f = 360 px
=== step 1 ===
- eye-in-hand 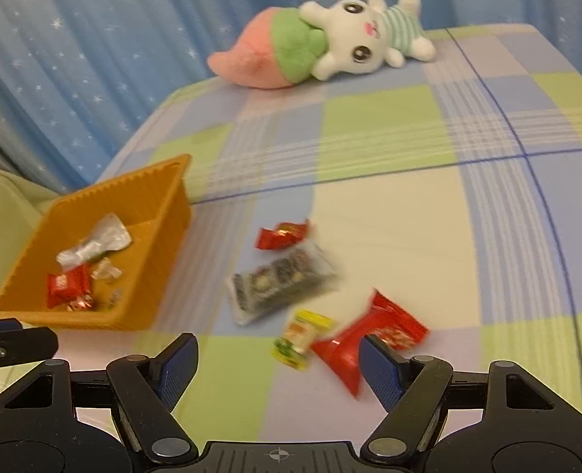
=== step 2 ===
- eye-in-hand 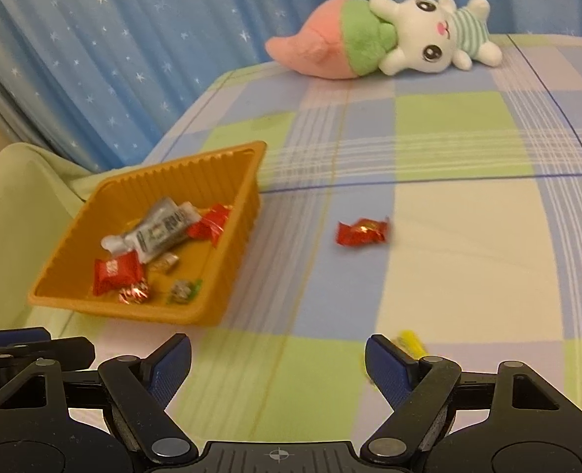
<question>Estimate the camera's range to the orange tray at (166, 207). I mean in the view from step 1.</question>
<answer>I'd estimate 342 millimetres.</answer>
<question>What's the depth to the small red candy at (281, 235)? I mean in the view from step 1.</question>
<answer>Estimated at 329 millimetres.</answer>
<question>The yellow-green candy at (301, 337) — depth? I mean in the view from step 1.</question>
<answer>It's 262 millimetres away.</answer>
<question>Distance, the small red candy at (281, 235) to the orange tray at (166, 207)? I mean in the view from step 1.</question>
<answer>approx 116 millimetres</answer>
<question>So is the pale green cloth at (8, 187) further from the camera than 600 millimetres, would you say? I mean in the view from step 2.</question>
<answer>Yes.</answer>
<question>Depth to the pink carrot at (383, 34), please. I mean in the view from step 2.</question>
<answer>That's 470 millimetres.</answer>
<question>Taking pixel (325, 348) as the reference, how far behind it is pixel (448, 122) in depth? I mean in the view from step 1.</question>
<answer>It's 141 millimetres deeper.</answer>
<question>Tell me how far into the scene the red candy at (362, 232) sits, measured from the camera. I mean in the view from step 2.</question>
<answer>Estimated at 317 millimetres.</answer>
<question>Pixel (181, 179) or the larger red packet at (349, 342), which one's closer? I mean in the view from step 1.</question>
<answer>Going with the larger red packet at (349, 342).</answer>
